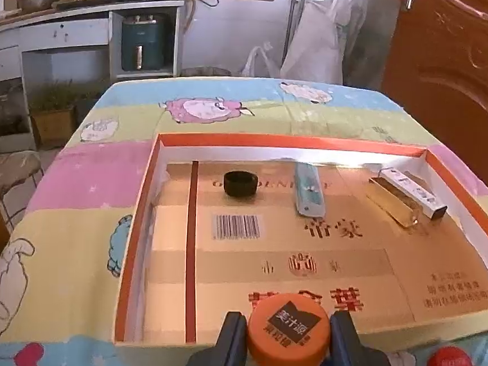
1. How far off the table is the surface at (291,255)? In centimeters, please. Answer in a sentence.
The surface at (291,255) is 0.0 cm above the table.
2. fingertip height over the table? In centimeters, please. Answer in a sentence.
The tool tip's height over the table is 6.7 cm.
